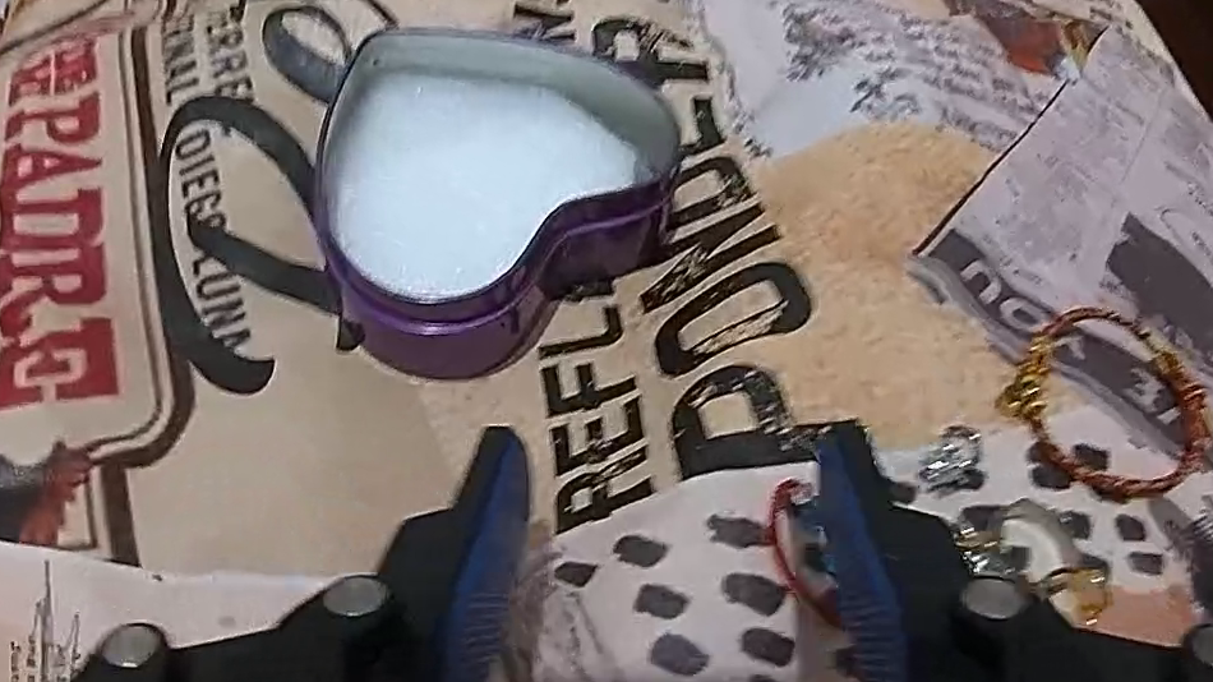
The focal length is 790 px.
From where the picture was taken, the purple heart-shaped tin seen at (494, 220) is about nineteen centimetres away.
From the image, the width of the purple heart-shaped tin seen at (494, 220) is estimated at ten centimetres.
